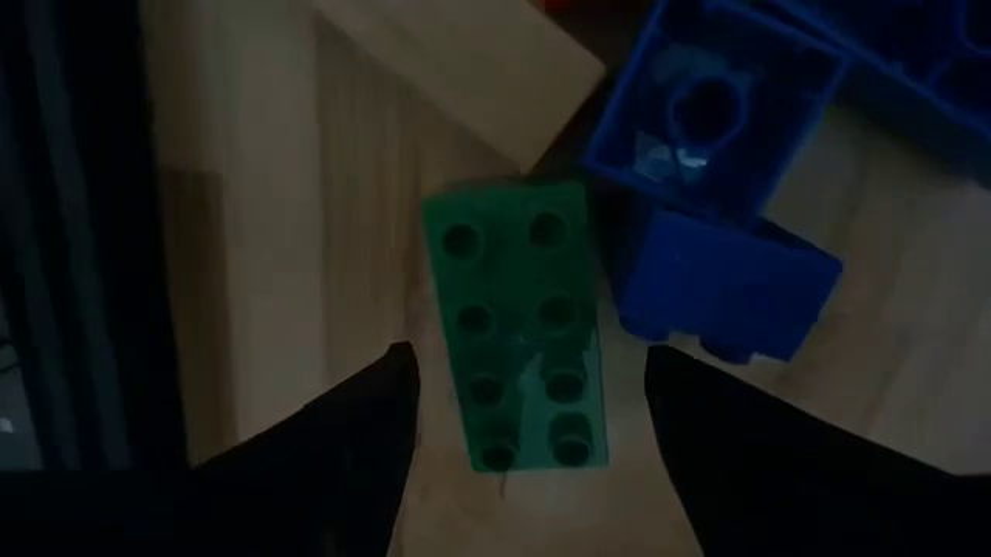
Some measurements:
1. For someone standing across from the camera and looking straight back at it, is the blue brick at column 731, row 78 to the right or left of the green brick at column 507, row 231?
left
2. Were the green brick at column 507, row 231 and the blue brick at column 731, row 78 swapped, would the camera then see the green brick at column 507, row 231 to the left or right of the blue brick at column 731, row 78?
right
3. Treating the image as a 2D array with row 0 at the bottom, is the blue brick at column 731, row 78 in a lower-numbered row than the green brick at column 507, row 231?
no
